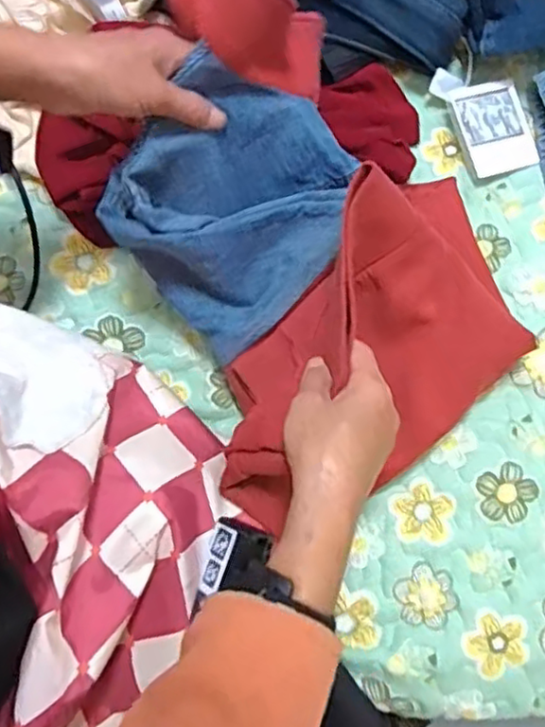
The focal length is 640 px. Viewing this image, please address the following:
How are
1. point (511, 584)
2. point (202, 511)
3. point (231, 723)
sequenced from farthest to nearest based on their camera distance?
1. point (511, 584)
2. point (202, 511)
3. point (231, 723)

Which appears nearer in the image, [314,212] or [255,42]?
[255,42]

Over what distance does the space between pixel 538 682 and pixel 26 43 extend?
546mm

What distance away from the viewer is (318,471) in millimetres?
359

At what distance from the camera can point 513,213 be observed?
519mm

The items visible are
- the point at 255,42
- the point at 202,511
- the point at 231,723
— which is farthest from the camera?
the point at 202,511

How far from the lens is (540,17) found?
1.544ft

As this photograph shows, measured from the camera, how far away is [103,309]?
54.2cm

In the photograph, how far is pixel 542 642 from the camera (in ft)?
1.614

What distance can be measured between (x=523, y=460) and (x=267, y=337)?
220mm

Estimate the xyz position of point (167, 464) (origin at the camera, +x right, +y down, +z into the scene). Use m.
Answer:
(-0.068, 0.063, 0.441)

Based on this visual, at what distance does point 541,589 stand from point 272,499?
21.9cm

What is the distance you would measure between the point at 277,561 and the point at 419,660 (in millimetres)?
212

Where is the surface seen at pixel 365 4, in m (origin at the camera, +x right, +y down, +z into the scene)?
(0.075, -0.292, 0.486)

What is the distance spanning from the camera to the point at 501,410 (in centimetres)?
51.0

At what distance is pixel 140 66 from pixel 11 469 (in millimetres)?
248

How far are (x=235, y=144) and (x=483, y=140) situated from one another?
218 mm

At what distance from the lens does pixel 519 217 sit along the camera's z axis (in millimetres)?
519

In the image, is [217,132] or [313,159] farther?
[313,159]

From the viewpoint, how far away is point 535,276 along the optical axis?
51.2 cm

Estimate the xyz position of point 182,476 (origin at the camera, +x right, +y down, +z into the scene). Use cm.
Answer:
(-5.8, 7.0, 43.6)

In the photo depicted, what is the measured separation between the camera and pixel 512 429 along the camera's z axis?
0.508 meters
